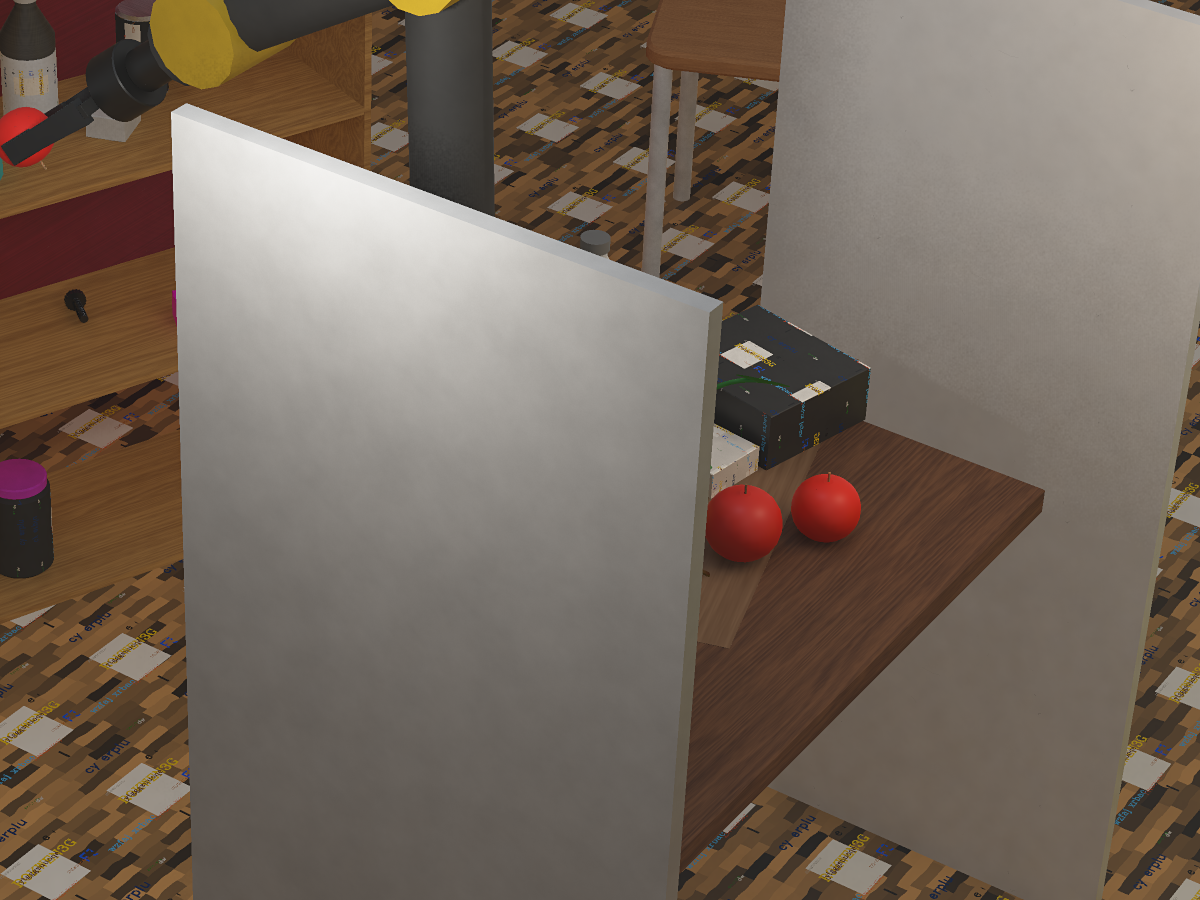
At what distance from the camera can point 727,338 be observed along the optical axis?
11.285 feet

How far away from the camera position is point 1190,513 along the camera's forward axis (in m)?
4.77

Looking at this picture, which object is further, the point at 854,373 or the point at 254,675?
the point at 854,373

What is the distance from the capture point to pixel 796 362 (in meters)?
3.41

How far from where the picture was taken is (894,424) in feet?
12.58

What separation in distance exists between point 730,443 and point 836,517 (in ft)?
0.56

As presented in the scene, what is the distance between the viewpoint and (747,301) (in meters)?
5.20

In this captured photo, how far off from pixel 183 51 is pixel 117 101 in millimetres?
115

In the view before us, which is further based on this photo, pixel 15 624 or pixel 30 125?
pixel 15 624

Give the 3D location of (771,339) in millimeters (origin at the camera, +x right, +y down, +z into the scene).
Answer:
(177, -114, 3442)

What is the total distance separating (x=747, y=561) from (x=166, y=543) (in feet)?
5.09

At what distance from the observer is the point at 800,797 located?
4187mm

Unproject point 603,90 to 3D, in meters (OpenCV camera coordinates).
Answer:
(0.006, -0.621, 5.773)

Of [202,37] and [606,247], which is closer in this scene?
[202,37]

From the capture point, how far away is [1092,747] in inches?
152.95

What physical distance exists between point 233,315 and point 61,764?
4.931 ft

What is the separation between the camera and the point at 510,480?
272.1 cm

